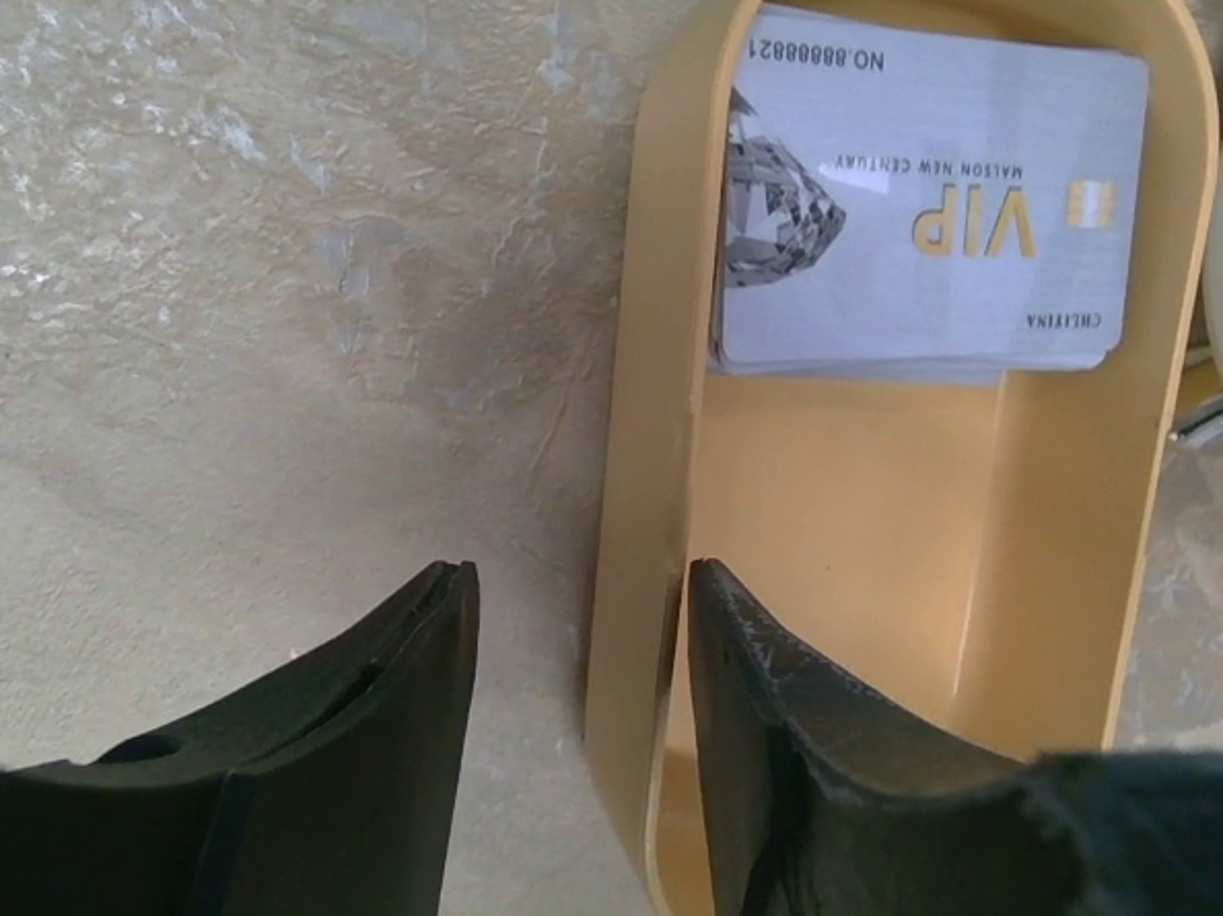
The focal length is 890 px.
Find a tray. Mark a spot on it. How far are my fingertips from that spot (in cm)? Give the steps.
Where the fingertips would meet: at (580, 580), depth: about 14.8 cm
Tray: at (919, 513), depth: about 20.4 cm
Ahead = object depth - fingertip depth = 20.4 - 14.8 = 5.6 cm
Right of the fingertips: about 7.5 cm
Down from the fingertips: about -0.6 cm
Total distance = sqrt(ahead^2 + right^2 + down^2) = sqrt(5.6^2 + 7.5^2 + (-0.6)^2) = 9.4 cm
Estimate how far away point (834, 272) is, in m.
0.147
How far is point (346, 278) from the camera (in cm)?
15.6
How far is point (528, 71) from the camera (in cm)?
15.9
